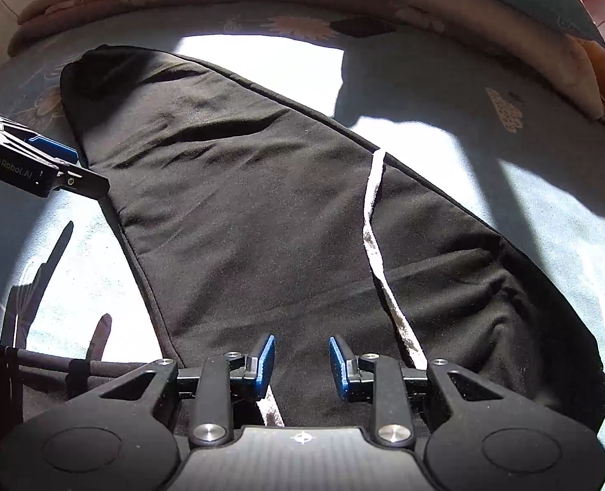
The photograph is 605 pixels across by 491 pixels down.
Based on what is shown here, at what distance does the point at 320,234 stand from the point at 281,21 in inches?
15.15

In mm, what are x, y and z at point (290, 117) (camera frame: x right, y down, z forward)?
(-11, -118, 273)

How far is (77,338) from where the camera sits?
0.152m

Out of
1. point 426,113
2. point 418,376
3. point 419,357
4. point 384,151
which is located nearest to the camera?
point 418,376

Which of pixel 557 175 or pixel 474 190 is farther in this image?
pixel 557 175

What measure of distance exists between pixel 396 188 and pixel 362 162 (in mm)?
36

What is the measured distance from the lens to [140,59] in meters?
0.292

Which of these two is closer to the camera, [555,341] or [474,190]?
[555,341]

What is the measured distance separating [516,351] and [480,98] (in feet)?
1.268

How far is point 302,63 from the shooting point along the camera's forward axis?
329 millimetres

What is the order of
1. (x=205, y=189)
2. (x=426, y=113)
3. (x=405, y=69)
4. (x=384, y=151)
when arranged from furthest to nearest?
(x=405, y=69), (x=426, y=113), (x=384, y=151), (x=205, y=189)

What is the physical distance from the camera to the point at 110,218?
19.5 cm

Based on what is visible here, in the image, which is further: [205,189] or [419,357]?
[205,189]

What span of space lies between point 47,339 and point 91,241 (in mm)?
75

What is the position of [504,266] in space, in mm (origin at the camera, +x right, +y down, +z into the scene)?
(169, 14, 226)

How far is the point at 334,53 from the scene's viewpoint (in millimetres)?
359

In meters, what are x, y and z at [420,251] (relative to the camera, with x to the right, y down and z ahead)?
(0.087, 0.003, 0.223)

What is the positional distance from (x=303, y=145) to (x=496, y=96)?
1.320 feet

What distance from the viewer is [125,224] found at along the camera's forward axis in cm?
19.5

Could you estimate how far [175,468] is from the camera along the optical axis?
42 mm

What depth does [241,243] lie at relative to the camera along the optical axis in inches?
8.02

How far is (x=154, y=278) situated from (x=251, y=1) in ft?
1.715

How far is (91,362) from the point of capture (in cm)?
14.5
